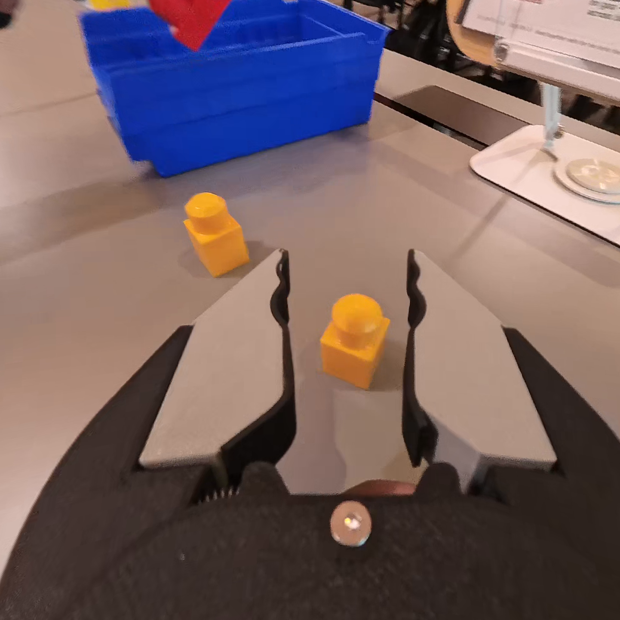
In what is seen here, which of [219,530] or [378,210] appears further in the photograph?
[378,210]

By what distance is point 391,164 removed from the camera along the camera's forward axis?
0.371 m

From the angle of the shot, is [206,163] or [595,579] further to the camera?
[206,163]

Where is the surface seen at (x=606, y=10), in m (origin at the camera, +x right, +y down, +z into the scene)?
(0.198, -0.200, 0.196)

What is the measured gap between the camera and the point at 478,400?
0.070 metres

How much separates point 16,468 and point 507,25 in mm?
437

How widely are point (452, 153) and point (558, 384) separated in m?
0.385

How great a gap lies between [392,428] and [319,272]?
132 millimetres

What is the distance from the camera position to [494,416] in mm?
67

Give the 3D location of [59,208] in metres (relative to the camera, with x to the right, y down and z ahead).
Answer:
(-0.234, -0.098, 0.351)

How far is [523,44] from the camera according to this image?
233 millimetres

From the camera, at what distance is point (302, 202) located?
337 millimetres

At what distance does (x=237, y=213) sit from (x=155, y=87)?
0.398ft

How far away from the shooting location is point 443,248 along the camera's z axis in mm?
288

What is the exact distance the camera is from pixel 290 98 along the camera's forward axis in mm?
358

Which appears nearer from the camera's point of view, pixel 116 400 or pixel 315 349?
pixel 116 400

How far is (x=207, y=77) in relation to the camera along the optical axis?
0.310 m

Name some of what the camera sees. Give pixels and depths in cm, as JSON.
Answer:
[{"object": "worktop", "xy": [599, 337], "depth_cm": 22.5}, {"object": "white-based stand", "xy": [606, 203], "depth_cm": 30.4}, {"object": "yellow one-stud block", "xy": [354, 342], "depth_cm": 18.7}]
